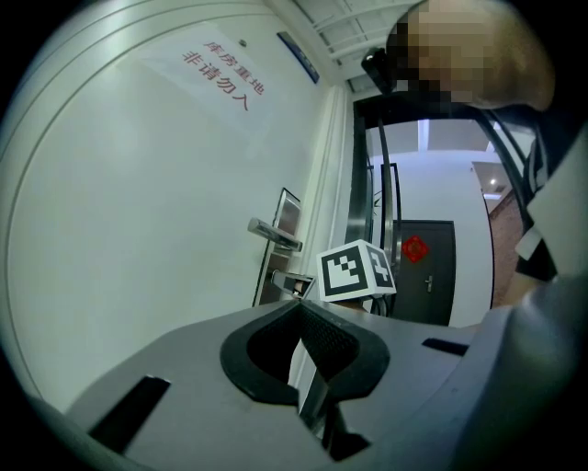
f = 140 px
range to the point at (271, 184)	29.5 cm
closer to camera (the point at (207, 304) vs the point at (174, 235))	The point at (174, 235)
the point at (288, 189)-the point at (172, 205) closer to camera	The point at (172, 205)
